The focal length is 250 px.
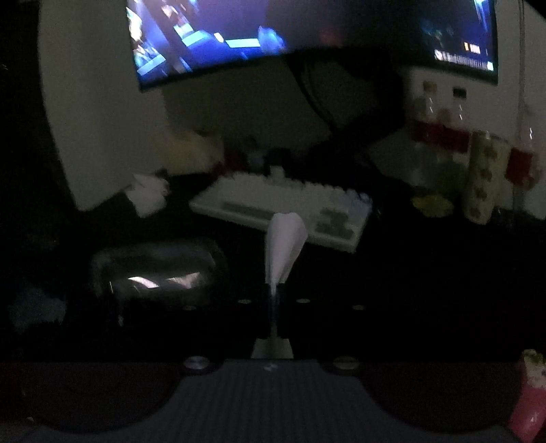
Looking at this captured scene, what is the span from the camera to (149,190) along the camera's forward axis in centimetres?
52.3

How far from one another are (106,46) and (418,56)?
114.8 centimetres

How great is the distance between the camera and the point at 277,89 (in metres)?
0.560

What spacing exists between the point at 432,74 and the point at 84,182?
4.717ft

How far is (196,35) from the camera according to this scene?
31.0 cm

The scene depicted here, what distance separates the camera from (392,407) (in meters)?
0.039

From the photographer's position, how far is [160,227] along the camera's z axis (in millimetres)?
451

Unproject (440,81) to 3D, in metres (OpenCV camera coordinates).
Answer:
(0.335, -0.285, 0.359)

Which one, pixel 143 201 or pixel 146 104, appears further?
pixel 146 104

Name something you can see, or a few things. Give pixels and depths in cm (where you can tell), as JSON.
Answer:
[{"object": "white keyboard", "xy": [290, 208]}, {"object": "folded white tissue", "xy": [285, 245]}, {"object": "dark desk", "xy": [426, 259], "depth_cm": 31.2}, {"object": "pale wall", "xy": [95, 112], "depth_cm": 91.6}, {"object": "lit blue monitor", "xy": [211, 37], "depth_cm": 30.5}, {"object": "wide curved monitor", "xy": [307, 37], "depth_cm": 25.8}]

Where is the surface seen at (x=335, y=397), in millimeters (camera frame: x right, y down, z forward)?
(14, 36, 44)

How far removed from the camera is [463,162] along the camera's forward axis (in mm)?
429

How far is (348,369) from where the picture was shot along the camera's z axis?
0.052m

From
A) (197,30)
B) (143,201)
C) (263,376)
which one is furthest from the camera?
(143,201)

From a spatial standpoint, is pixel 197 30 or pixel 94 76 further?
pixel 94 76

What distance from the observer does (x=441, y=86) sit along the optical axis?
36.1 centimetres

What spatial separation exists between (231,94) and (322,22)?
1.446 feet

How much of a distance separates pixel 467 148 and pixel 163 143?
3.049ft
